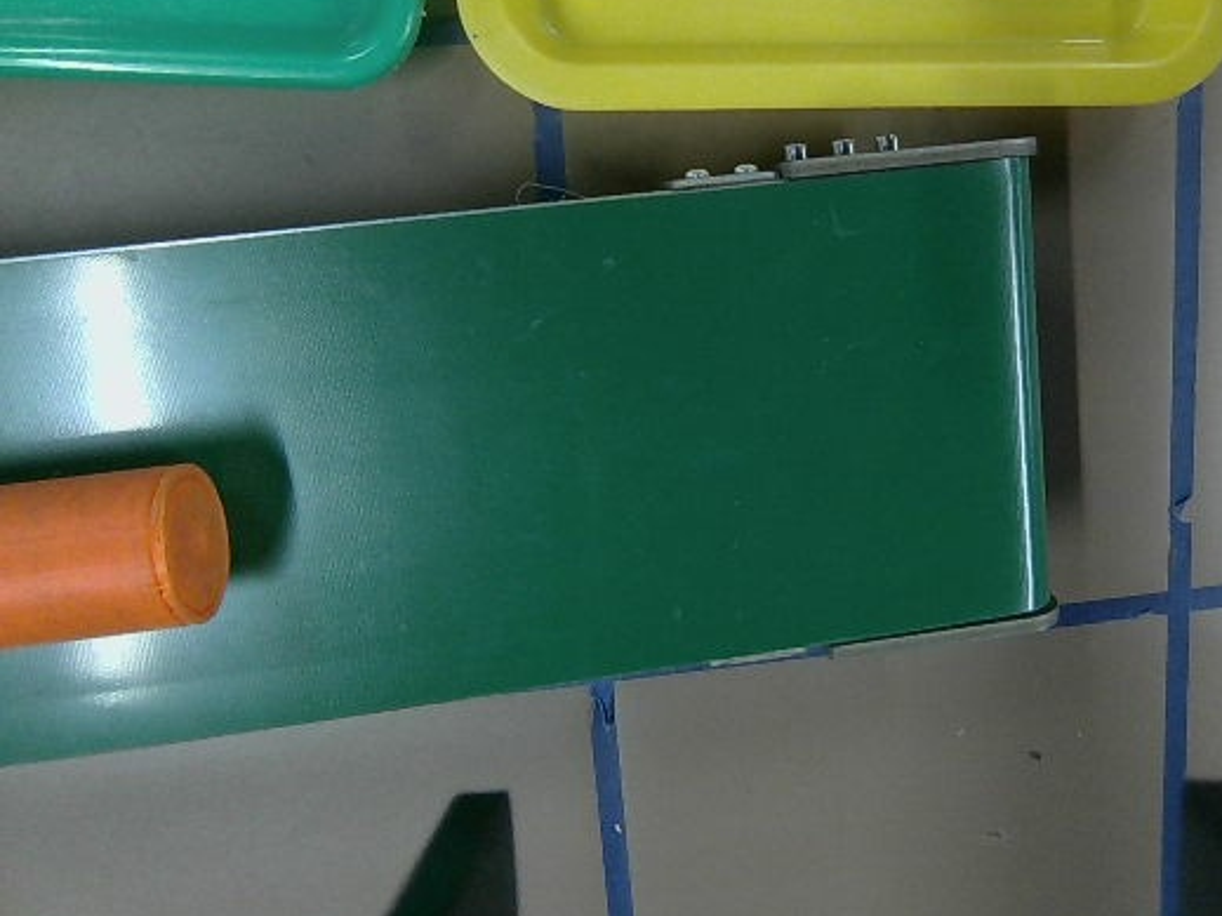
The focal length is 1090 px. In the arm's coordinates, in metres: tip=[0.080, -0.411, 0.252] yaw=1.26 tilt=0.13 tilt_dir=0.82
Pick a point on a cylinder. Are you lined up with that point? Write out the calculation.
Cylinder: pixel (118, 552)
Going straight down, the gripper lands at: (726, 516)
Offset right in the picture ≈ -0.167 m
Offset up in the picture ≈ 0.005 m (measured parallel to the ground, though from here the point appears below the landing spot)
Picture right, in the arm's axes = (cos(yaw), sin(yaw)) = (cos(1.26), sin(1.26)) = (0.306, 0.952)
Picture up, in the arm's axes = (-sin(yaw), cos(yaw)) = (-0.952, 0.306)
Move = offset right × picture right + offset up × picture up = -0.167 × (0.306, 0.952) + 0.005 × (-0.952, 0.306) = (-0.056, -0.157) m
New position = tip + move = (0.080, -0.411) + (-0.056, -0.157) = (0.024, -0.568) m
Distance to move = √((-0.056)² + (-0.157)²) = 0.167 m
Lined up (within 0.02 m)? 0.167 ≥ 0.02, so no
